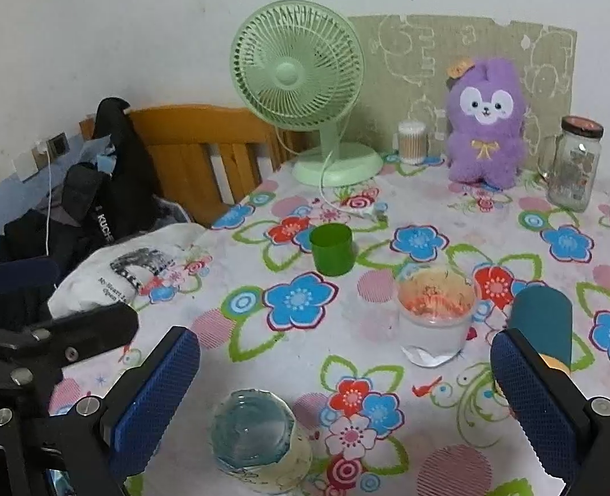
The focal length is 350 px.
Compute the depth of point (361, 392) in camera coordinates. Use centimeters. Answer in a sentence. It's about 29.3 cm away.
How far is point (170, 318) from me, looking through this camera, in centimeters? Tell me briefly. Looks like 40.8 cm.
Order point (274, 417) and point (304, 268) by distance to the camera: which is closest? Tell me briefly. Point (274, 417), it seems.
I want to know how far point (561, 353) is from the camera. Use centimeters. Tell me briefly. Maybe 21.7 cm.
